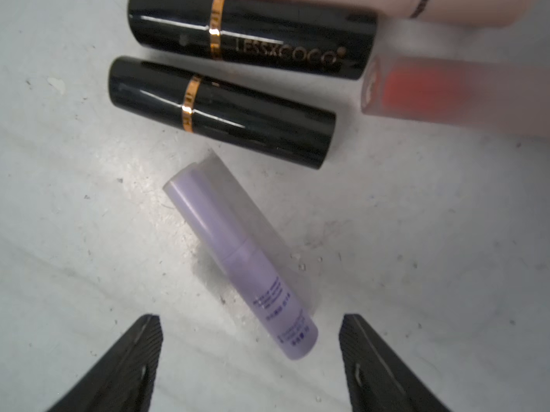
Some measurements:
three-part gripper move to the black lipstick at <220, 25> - Left by 0.010 metres; up by 0.092 metres; forward by 0.031 metres
